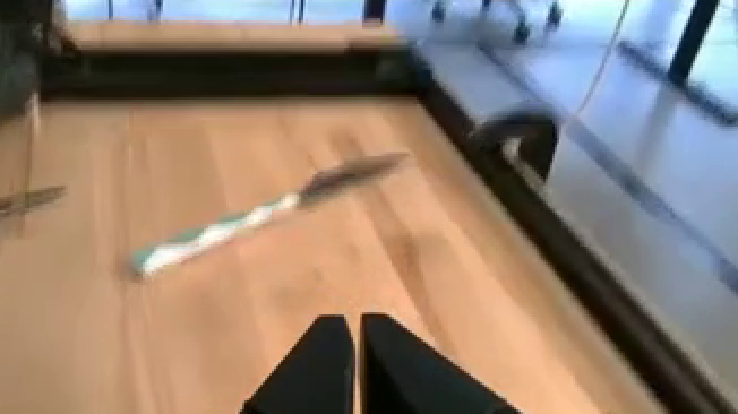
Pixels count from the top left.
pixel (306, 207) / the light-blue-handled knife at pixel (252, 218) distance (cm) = 4.4
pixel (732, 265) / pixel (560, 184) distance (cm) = 53.9
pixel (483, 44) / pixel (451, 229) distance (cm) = 308.2
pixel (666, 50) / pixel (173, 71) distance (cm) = 348.1
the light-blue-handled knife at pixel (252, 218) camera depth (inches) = 17.6
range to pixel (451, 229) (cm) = 48.3
